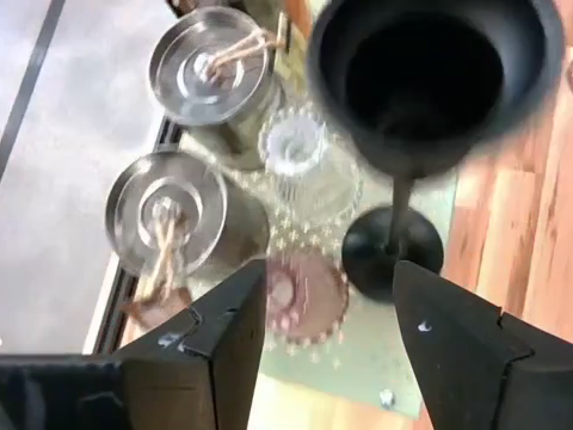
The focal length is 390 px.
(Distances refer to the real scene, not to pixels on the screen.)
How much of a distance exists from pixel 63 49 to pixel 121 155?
1.990ft

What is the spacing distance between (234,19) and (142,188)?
113 millimetres

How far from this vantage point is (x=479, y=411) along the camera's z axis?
2.54 inches

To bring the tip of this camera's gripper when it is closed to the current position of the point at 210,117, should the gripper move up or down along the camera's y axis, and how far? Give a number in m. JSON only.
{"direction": "up", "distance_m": 0.076}

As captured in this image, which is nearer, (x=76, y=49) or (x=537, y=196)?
(x=537, y=196)

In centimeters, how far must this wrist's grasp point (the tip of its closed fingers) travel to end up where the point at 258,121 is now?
15.8

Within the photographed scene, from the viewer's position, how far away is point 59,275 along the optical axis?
1488 millimetres

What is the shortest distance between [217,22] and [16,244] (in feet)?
5.553

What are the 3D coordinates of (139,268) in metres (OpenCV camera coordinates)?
(-0.080, 0.029, 0.211)

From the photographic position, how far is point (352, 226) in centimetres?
27.5

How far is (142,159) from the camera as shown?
232mm

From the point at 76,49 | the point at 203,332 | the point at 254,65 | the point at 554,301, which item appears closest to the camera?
the point at 203,332

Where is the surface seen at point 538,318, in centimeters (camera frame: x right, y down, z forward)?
(24.4, 10.0, 36.4)

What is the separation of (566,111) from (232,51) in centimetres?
36.5

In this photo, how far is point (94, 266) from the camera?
1464 mm

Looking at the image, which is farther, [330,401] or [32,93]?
[32,93]

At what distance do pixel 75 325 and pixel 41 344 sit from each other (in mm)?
157

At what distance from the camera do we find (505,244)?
38.3cm

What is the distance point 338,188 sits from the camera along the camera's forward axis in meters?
0.282

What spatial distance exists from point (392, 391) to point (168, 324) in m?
0.227

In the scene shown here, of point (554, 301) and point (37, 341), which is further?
point (37, 341)

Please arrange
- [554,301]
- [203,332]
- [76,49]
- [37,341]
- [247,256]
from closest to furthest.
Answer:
[203,332] < [247,256] < [554,301] < [37,341] < [76,49]

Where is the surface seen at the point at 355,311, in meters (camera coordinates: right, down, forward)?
(0.048, 0.067, 0.269)

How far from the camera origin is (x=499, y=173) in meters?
0.397

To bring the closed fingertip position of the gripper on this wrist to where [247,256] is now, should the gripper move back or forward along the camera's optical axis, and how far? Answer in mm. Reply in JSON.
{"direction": "forward", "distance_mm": 153}

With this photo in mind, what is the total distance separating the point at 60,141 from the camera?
5.277ft

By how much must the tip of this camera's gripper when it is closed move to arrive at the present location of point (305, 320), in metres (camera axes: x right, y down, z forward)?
(-0.001, 0.048, 0.139)
